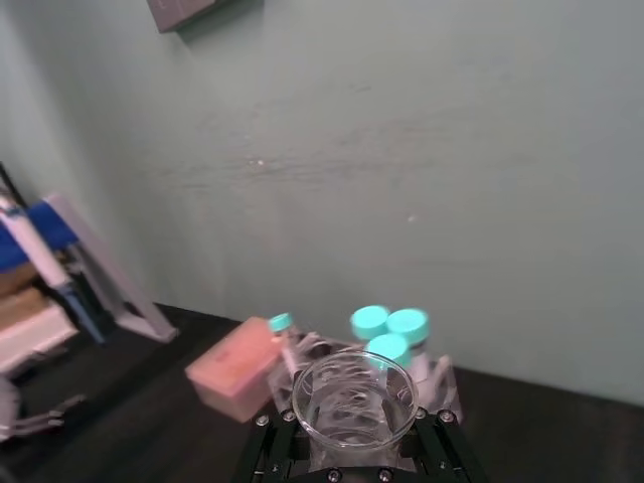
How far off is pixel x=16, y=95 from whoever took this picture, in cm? Pixel x=16, y=95 sits about 134 cm away.
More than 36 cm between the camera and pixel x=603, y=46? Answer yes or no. Yes
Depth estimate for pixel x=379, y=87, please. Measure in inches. 25 in.
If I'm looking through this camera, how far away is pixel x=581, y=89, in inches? Around 19 in.
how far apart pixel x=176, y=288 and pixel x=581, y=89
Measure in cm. That's roughly 122 cm.
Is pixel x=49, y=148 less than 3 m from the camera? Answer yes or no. Yes
